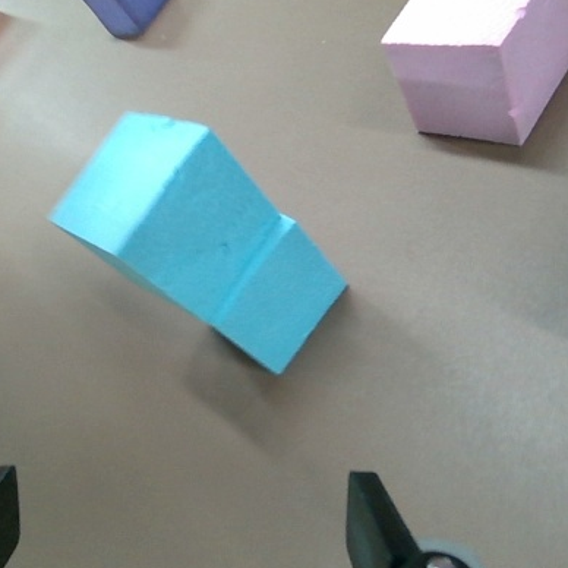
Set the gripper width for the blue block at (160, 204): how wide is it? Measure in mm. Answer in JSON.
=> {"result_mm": 61}
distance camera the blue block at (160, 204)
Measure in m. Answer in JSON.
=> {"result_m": 0.216}
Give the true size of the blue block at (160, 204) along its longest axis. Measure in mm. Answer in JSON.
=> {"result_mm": 135}
